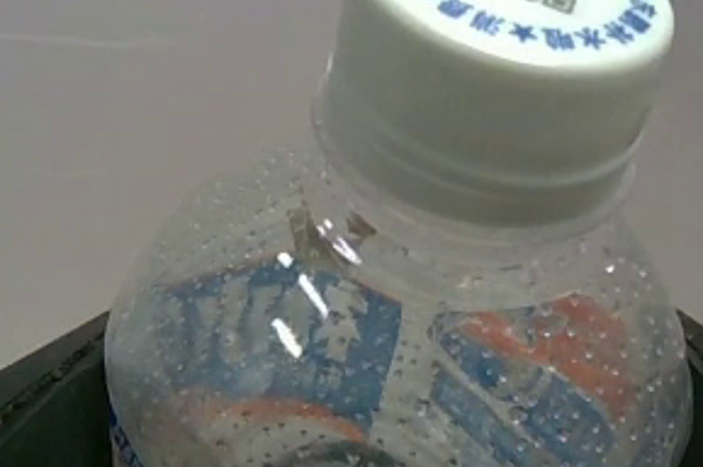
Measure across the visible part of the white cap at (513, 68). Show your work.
Physical size: about 2.9 cm
Opposite edges: (342, 25), (651, 104)
Size in the image = sqrt((651 - 342)^2 + (104 - 25)^2) = 319 px
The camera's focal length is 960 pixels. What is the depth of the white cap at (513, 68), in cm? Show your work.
Depth = focal length * physical size / size in the image = 960 * 2.9 / 319 = 8.7 cm
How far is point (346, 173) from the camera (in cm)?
8.9
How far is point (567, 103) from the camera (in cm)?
8.1
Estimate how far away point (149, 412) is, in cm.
10.2
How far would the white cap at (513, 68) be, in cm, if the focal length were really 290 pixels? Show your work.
Depth = focal length * physical size / size in the image = 290 * 2.9 / 319 = 2.6 cm
